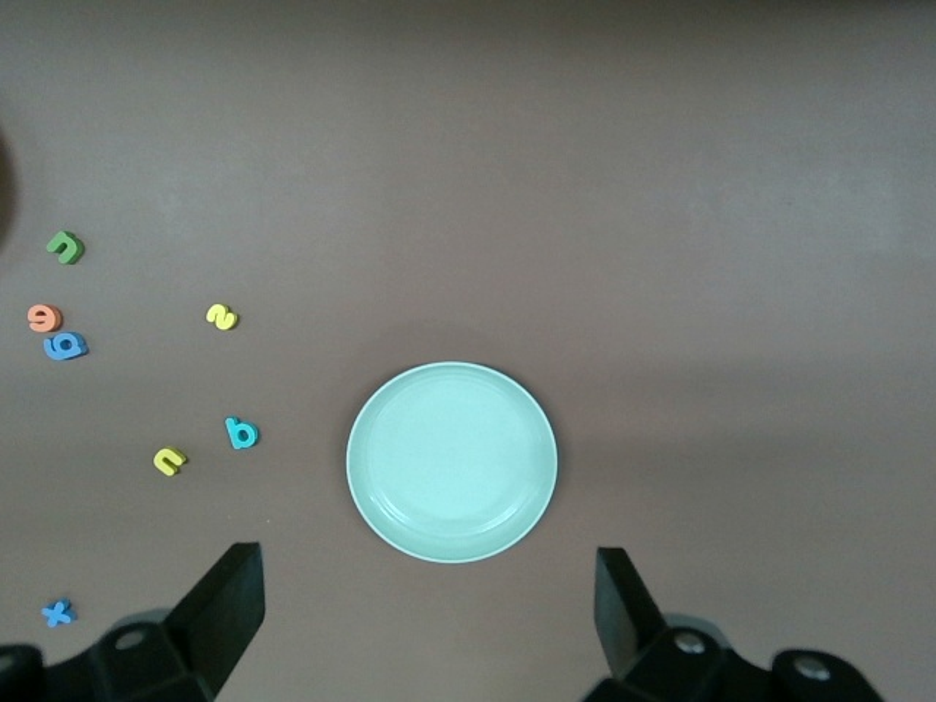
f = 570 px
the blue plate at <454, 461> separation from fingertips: 39.2 centimeters.
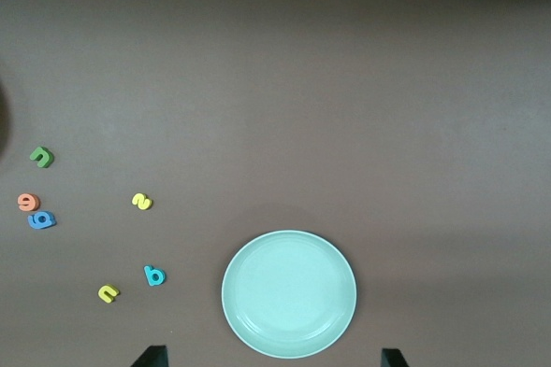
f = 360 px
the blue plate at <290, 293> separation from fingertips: 39.2 centimeters.
